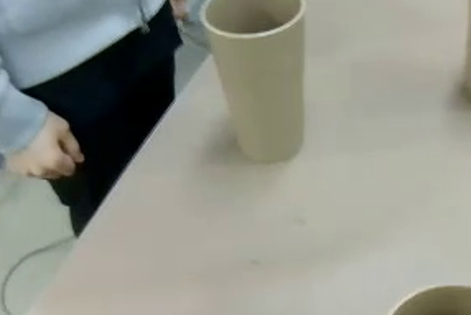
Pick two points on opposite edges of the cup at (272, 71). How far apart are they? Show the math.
Actual span ≈ 7.5 cm
Edges: (218, 71), (303, 71)
Apparent span = 303 − 218 = 85 px
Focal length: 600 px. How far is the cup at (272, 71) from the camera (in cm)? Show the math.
Distance from the camera = focal length × actual span ÷ apparent span = 600 × 7.5 ÷ 85 = 52.9 cm
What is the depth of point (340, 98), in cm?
64.0
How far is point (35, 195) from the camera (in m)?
1.812
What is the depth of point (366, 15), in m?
0.736
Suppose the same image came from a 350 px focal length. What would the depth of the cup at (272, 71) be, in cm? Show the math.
Distance from the camera = focal length × actual span ÷ apparent span = 350 × 7.5 ÷ 85 = 30.9 cm
